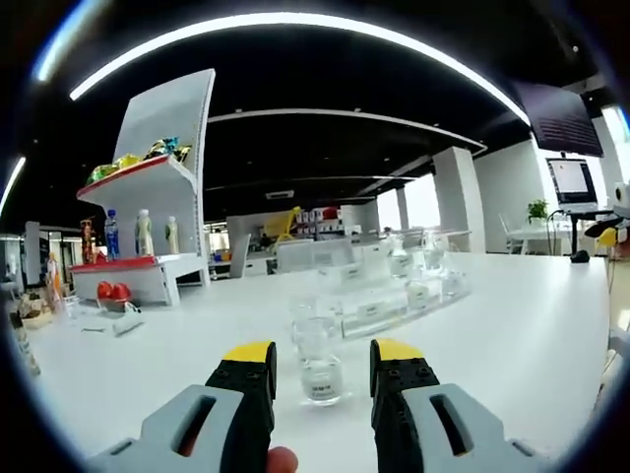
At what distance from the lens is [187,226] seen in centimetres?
83.5

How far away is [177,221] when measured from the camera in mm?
814

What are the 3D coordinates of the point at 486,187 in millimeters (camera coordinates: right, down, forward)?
(4213, -1322, 3949)

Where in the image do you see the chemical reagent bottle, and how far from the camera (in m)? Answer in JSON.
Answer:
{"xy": [318, 361], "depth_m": 0.172}

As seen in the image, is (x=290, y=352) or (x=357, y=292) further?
(x=357, y=292)

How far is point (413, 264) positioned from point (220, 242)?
225.43 inches

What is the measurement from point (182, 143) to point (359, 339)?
3.841 feet

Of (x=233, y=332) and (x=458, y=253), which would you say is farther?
(x=458, y=253)

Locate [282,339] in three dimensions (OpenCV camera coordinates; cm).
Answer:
(-7.0, 17.7, 33.5)

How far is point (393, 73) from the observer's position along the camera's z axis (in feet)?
6.349

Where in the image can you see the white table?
[512, 324]

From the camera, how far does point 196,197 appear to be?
862mm

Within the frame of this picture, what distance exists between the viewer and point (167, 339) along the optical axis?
301 mm

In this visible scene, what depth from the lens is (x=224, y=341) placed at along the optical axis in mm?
321

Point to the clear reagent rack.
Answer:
[394,297]

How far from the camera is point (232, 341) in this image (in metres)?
0.325

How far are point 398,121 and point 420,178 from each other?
8.904ft

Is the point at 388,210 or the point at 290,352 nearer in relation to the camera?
the point at 290,352

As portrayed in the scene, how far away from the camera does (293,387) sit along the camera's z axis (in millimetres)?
199

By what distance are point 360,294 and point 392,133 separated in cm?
390.5
